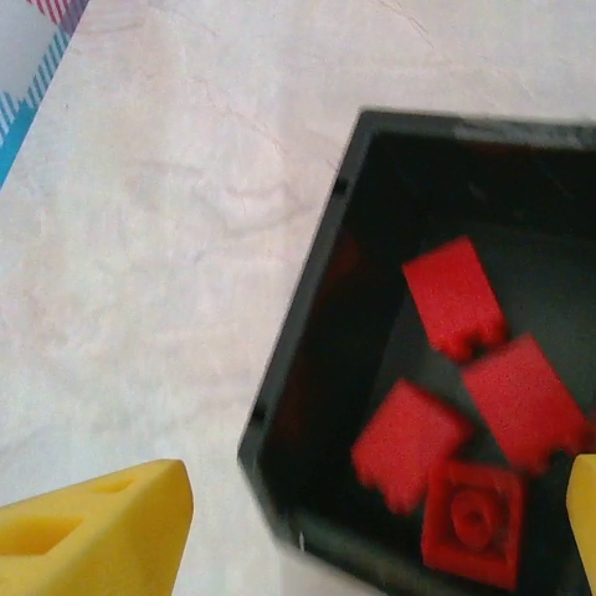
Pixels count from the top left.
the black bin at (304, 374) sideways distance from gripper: Left by 3 cm
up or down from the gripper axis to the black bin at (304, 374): Down
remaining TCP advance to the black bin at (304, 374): 8 cm
